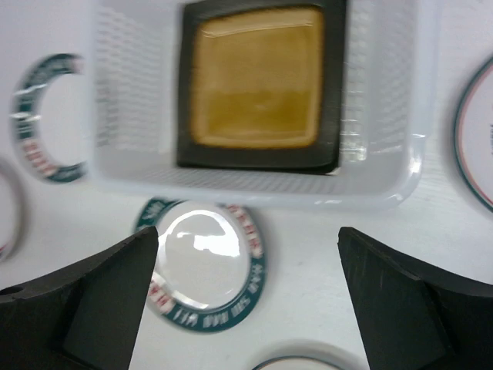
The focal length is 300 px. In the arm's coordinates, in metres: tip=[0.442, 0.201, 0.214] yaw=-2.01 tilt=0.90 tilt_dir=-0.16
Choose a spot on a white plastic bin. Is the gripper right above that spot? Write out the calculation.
White plastic bin: pixel (390, 50)
Spot straight below the gripper: (310, 207)
Offset right in the image ~ 0.084 m
Offset up in the image ~ 0.144 m
Image right, in the arm's axes = (cos(yaw), sin(yaw)) = (cos(-2.01), sin(-2.01)) = (-0.425, -0.905)
Image up, in the arm's axes = (-sin(yaw), cos(yaw)) = (0.905, -0.425)
Move = offset right * image right + offset up * image up = 0.084 * (-0.425, -0.905) + 0.144 * (0.905, -0.425) = (0.095, -0.137) m
Target = tip + move = (0.442, 0.201) + (0.095, -0.137) = (0.537, 0.064) m
Length of the move = sqrt(0.095**2 + (-0.137)**2) = 0.167 m
Lined up (within 0.02 m)? 0.167 >= 0.02, so no
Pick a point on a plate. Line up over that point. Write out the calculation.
Plate: pixel (208, 281)
Spot straight below the gripper: (310, 207)
Offset right in the image ~ -0.137 m
Offset up in the image ~ -0.101 m
Image right, in the arm's axes = (cos(yaw), sin(yaw)) = (cos(-2.01), sin(-2.01)) = (-0.425, -0.905)
Image up, in the arm's axes = (-sin(yaw), cos(yaw)) = (0.905, -0.425)
Move = offset right * image right + offset up * image up = -0.137 * (-0.425, -0.905) + (-0.101) * (0.905, -0.425) = (-0.033, 0.167) m
Target = tip + move = (0.442, 0.201) + (-0.033, 0.167) = (0.409, 0.368) m
Length of the move = sqrt((-0.033)**2 + 0.167**2) = 0.170 m
Lined up before moving (within 0.02 m)? 0.170 >= 0.02, so no
